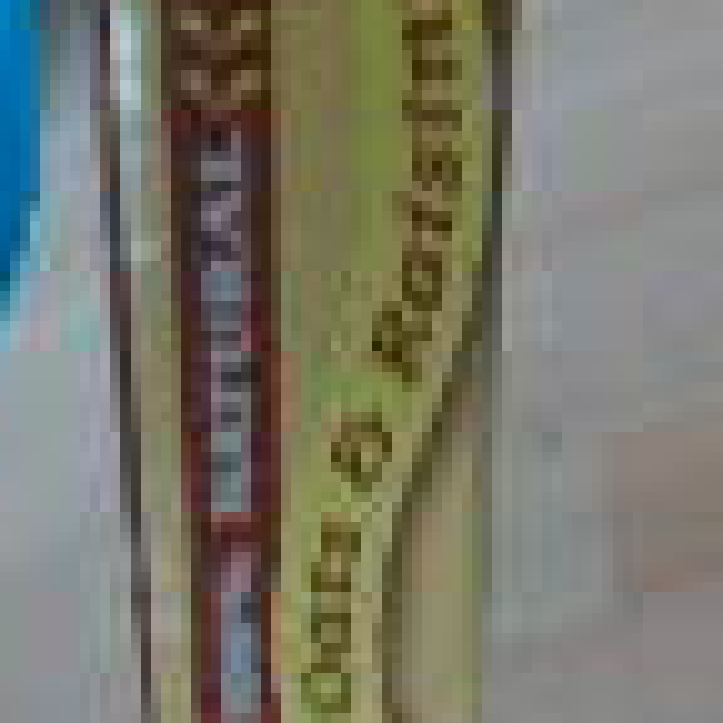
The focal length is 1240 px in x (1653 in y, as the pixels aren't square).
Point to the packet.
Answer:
(306, 316)

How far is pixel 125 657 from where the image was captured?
28.8 centimetres

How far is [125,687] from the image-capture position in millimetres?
292

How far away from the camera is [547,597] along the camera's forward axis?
0.945 ft

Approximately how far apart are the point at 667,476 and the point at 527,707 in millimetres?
57

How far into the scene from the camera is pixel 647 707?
0.993ft

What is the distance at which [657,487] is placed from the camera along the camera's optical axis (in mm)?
278

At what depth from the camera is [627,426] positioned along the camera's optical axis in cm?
27.2

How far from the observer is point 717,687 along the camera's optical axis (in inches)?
11.86

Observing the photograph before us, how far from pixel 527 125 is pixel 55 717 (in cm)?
15.3

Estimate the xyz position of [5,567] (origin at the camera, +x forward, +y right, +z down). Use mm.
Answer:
(277, -80, 35)

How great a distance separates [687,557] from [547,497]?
0.04 meters

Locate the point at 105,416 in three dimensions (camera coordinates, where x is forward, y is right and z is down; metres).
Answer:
(0.264, -0.055, 0.009)

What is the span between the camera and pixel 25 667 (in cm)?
28.9
